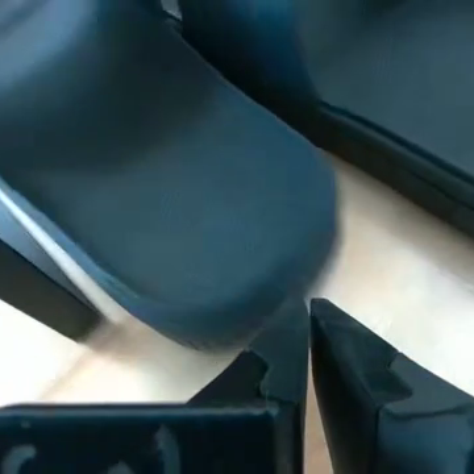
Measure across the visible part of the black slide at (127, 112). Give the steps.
Physical size ≈ 8.4 cm
Endpoints: (33, 219), (187, 46)
Apparent size = √((187 - 33)² + (219 - 46)²) = 232 px
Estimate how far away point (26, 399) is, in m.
0.13
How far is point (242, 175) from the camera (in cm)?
13.5
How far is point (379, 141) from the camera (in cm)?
14.0
